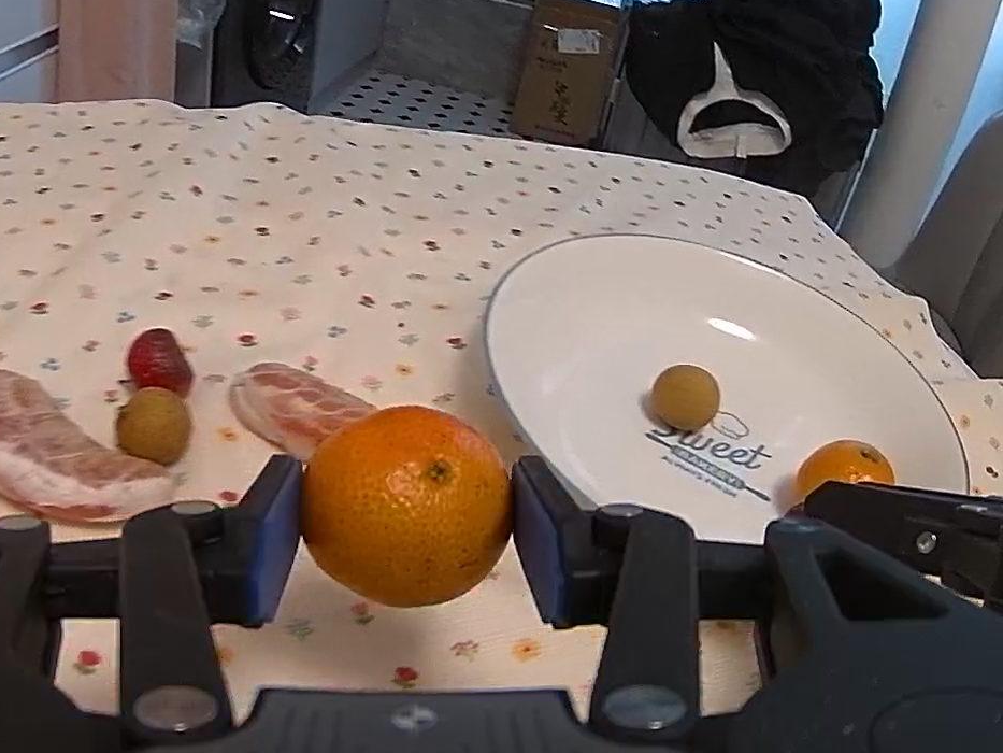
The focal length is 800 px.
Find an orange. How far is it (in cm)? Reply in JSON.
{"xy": [404, 499], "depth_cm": 13.3}
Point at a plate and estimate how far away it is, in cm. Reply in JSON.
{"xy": [589, 315], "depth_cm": 34.2}
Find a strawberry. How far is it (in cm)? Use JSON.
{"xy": [153, 359], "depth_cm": 27.2}
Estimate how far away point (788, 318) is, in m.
0.353
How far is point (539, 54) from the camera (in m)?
2.447
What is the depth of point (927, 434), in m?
0.283
